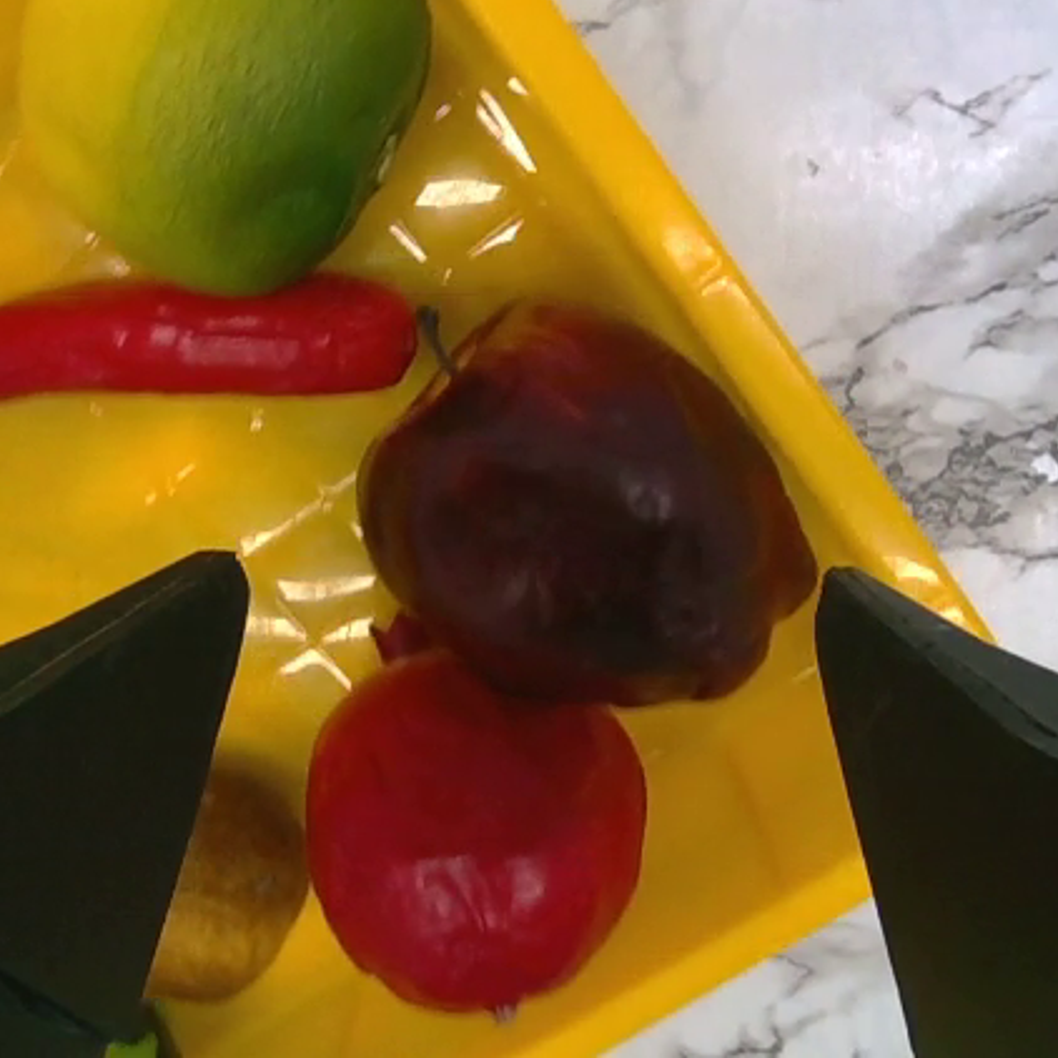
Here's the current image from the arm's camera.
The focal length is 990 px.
Query: Planning a pinch grasp: is the glossy dark red plastic apple at pixel (582, 517) narrower than the 0.1 m finger gap? Reply YES or NO.
Result: YES
Query: What's the range from the camera to the glossy dark red plastic apple at pixel (582, 517) in m?
Result: 0.164 m
Query: What is the direct line distance between the red pepper at pixel (337, 332) and the glossy dark red plastic apple at pixel (582, 517) in m?
Result: 0.069 m
